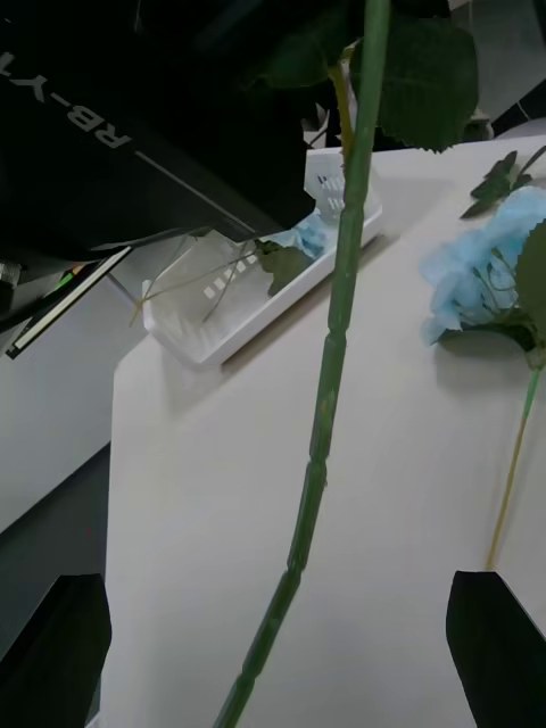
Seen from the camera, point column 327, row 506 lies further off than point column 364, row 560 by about 2.1 in.
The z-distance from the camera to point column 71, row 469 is 104.4 in.
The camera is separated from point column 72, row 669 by 3.4 in.
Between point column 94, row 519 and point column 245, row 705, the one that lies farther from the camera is point column 94, row 519.
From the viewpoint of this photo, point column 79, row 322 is 93.4 in away.
